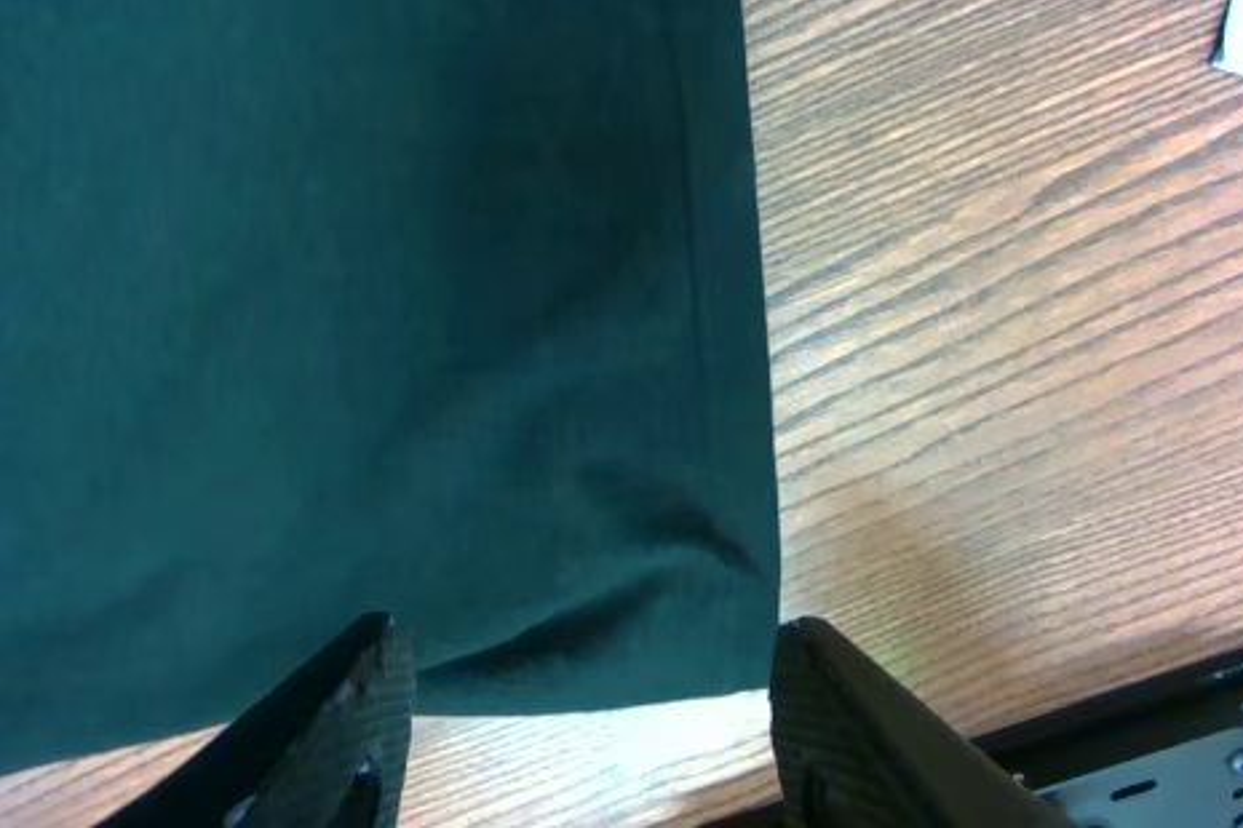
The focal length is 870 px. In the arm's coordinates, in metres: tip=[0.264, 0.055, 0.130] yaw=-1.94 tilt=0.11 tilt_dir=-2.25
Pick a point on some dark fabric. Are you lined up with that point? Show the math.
Dark fabric: pixel (255, 348)
Spot straight below the gripper: (532, 239)
Error right in the picture ~ -0.072 m
Error up in the picture ~ -0.028 m
Picture right, in the arm's axes = (cos(yaw), sin(yaw)) = (cos(-1.94), sin(-1.94)) = (-0.361, -0.933)
Picture up, in the arm's axes = (-sin(yaw), cos(yaw)) = (0.933, -0.361)
Move = error right * picture right + error up * picture up = -0.072 * (-0.361, -0.933) + (-0.028) * (0.933, -0.361) = (0.000, 0.077) m
Target = tip + move = (0.264, 0.055) + (0.000, 0.077) = (0.264, 0.132) m
Distance to move = sqrt(0.000**2 + 0.077**2) = 0.077 m
Lined up (within 0.02 m)? 0.077 >= 0.02, so no
